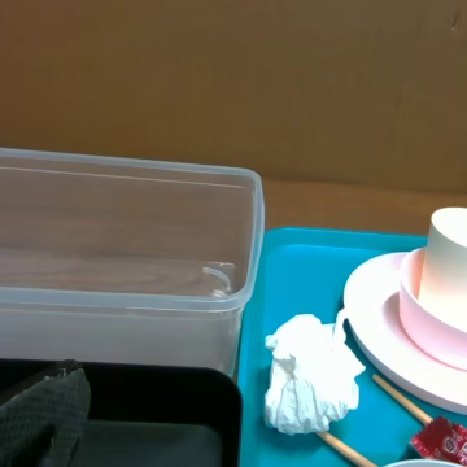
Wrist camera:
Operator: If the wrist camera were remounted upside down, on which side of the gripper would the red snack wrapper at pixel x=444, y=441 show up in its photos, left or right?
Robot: left
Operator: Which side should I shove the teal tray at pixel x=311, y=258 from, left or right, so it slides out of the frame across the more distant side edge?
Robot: right
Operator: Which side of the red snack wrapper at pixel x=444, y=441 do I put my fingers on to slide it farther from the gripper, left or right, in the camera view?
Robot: left
